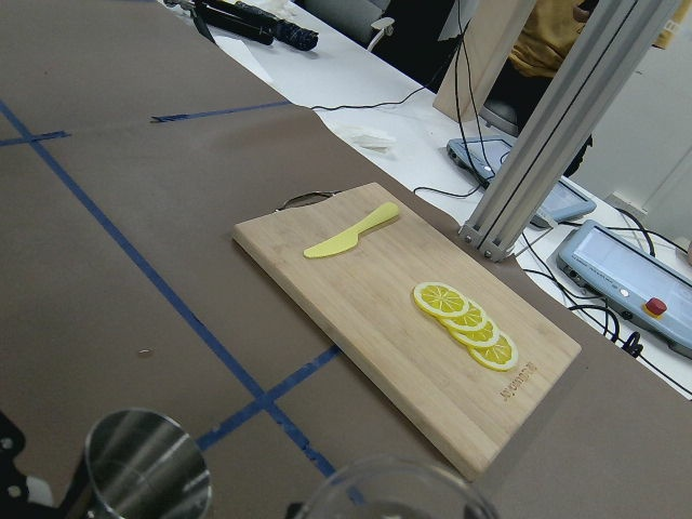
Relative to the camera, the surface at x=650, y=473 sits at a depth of 473 millimeters.
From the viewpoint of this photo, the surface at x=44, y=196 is 492 millimeters away.
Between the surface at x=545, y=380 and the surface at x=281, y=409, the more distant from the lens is the surface at x=545, y=380.
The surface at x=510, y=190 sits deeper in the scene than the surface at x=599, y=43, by 107 millimeters.
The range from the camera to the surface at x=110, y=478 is 180 millimeters.
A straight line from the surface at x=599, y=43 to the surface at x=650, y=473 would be 420 millimeters long.
